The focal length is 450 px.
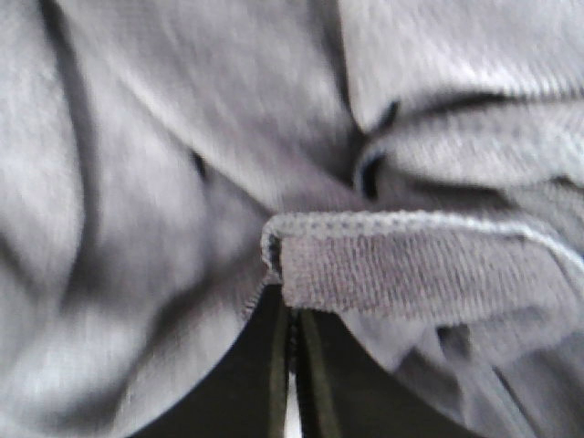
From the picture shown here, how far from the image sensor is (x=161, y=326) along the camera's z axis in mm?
137

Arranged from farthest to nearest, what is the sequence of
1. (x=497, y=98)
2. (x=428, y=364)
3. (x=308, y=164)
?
(x=428, y=364) > (x=308, y=164) > (x=497, y=98)

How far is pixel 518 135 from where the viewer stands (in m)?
0.090

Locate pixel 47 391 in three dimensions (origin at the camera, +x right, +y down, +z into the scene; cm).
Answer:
(-6.9, 5.5, 13.0)

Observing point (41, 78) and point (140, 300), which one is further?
point (140, 300)

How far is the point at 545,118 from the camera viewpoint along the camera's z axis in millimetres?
88

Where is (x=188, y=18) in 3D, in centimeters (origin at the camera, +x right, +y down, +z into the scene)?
(-2.3, -4.0, 10.1)

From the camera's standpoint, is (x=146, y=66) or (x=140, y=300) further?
(x=140, y=300)

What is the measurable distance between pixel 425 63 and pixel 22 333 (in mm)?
121

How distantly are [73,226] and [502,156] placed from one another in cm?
10.3

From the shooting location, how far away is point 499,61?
8.4cm

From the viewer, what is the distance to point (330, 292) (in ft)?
0.336

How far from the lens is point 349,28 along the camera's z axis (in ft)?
0.285

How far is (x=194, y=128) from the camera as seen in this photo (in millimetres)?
109

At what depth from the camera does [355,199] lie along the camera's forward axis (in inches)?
4.77

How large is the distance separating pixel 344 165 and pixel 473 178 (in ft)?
0.110

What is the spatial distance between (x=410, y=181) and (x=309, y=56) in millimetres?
40

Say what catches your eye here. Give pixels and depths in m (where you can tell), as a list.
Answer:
- stitched hem (411, 224)
- towel (228, 136): 0.112 m
